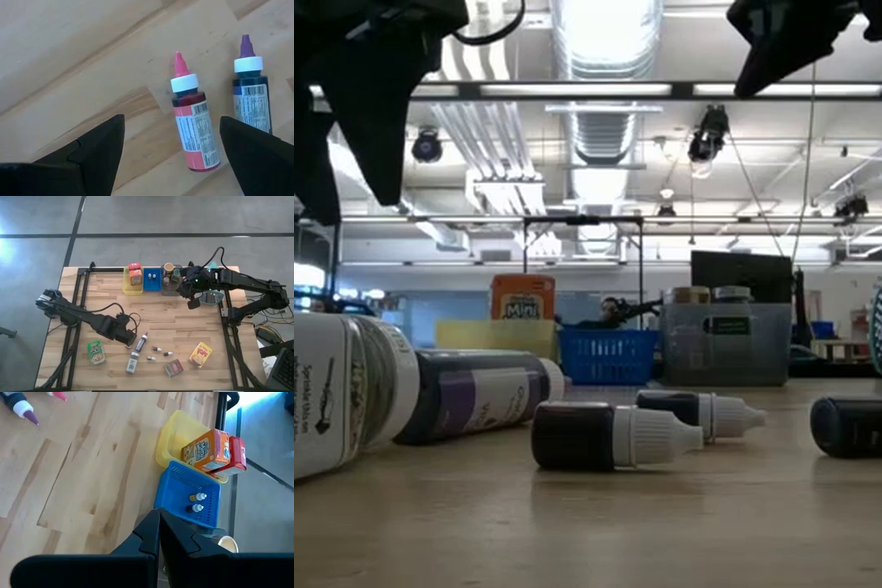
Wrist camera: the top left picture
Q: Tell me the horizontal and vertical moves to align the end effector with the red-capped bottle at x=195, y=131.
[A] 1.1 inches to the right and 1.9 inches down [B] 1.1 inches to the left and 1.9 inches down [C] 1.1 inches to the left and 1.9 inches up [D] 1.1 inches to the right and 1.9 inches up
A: A
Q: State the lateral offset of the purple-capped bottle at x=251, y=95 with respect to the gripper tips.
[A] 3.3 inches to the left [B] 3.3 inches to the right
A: B
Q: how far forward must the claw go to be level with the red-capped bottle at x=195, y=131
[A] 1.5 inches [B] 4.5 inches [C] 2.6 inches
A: C
